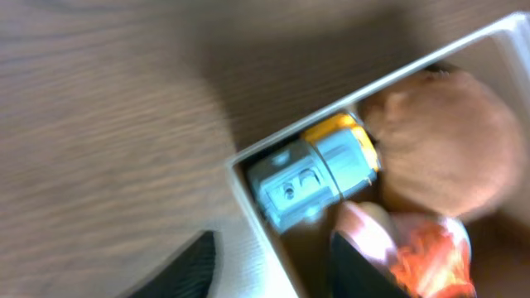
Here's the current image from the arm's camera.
1. Are the gripper fingertips closer than 100 millimeters to the container at (490, 53)? Answer yes or no.
No
